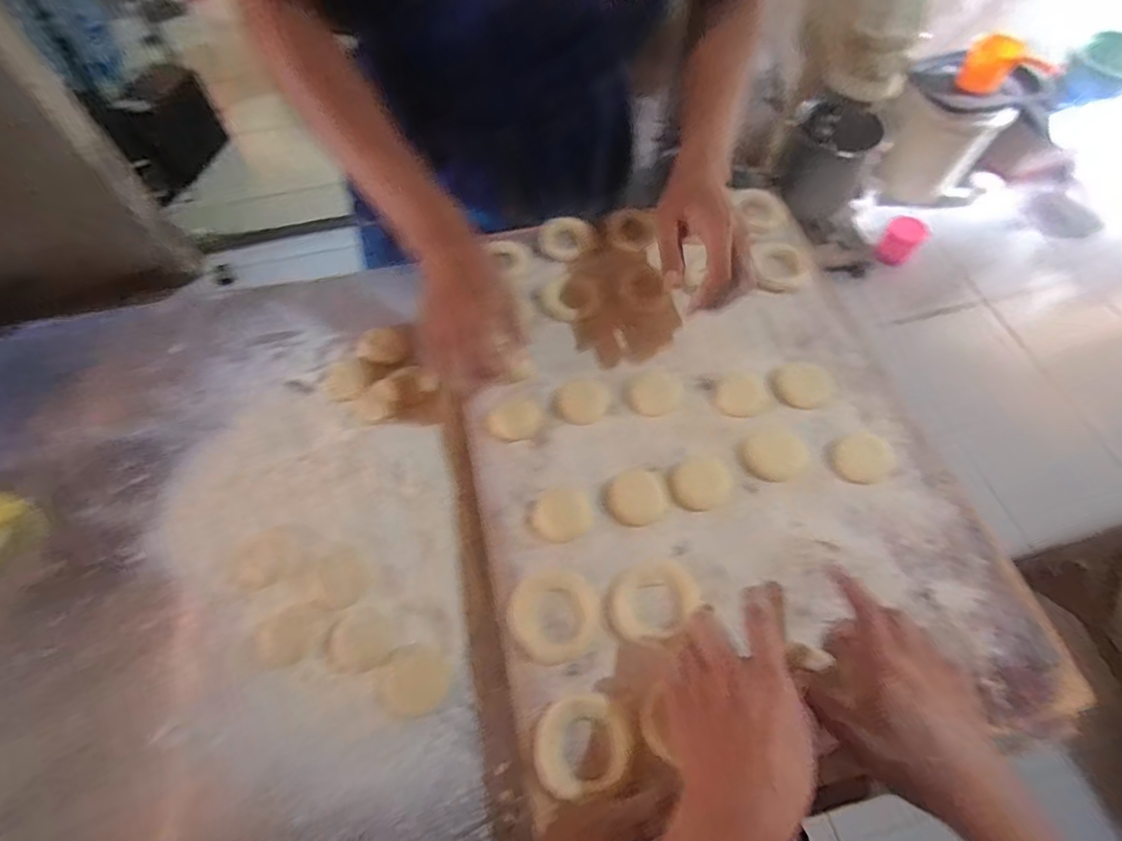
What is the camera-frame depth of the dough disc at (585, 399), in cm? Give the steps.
Edges: (552, 402), (611, 401)
Real span across the view ≈ 5.7 cm
Apparent span = √((611 − 552)² + (402 − 401)²) = 59 px
Focal length ≈ 540 px
Distance = focal length × real span ÷ apparent span = 540 × 5.7 ÷ 59 = 52.2 cm
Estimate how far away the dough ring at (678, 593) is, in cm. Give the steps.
Edges: (607, 602), (704, 602)
Real span across the view ≈ 7.8 cm
Apparent span = 704 − 607 = 97 px
Distance = focal length × real span ÷ apparent span = 540 × 7.8 ÷ 97 = 43.4 cm
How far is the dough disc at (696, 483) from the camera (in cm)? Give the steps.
Edges: (668, 483), (733, 483)
Real span across the view ≈ 5.8 cm
Apparent span = 733 − 668 = 65 px
Distance = focal length × real span ÷ apparent span = 540 × 5.8 ÷ 65 = 48.2 cm
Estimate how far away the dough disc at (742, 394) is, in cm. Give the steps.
Edges: (713, 395), (770, 395)
Real span across the view ≈ 5.6 cm
Apparent span = 770 − 713 = 57 px
Distance = focal length × real span ÷ apparent span = 540 × 5.6 ÷ 57 = 53.1 cm
